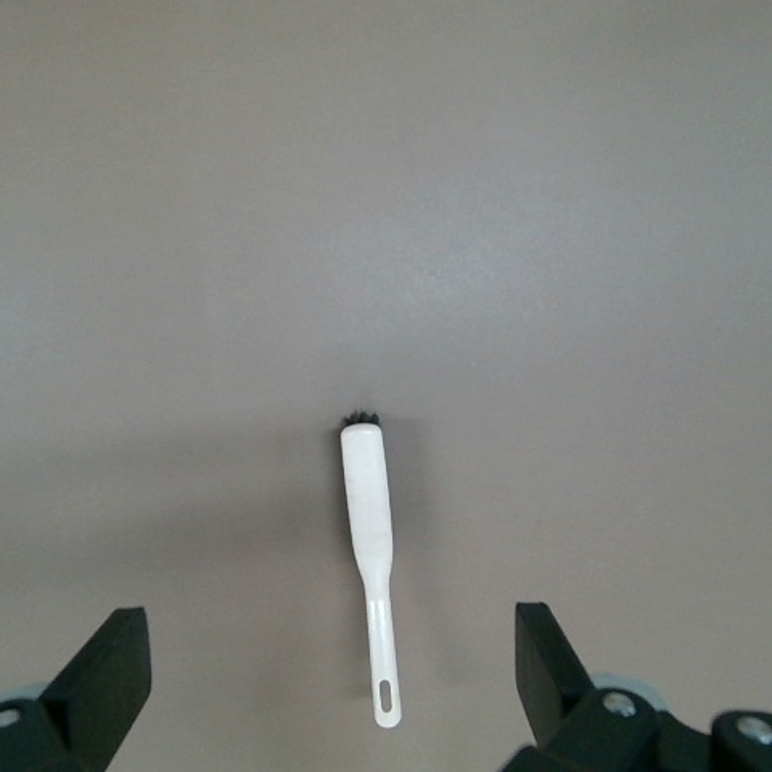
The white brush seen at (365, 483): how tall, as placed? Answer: 6.8 centimeters
